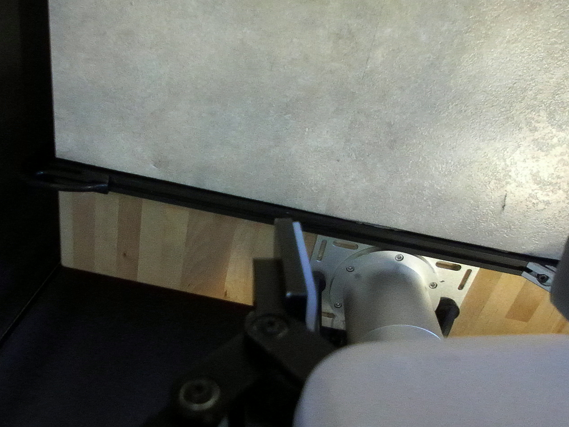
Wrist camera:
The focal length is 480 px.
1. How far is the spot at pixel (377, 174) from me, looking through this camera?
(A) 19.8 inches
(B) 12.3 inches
(A)
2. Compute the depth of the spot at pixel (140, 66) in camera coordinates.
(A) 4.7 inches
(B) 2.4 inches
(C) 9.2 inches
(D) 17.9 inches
(D)
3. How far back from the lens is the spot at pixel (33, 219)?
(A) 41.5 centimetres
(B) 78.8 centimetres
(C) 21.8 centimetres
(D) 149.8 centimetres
(B)
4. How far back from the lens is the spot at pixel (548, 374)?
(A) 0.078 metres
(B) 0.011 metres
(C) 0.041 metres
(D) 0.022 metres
(A)
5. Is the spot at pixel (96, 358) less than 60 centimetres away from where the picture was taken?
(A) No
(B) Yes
(A)
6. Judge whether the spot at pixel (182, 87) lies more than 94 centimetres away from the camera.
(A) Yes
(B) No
(B)
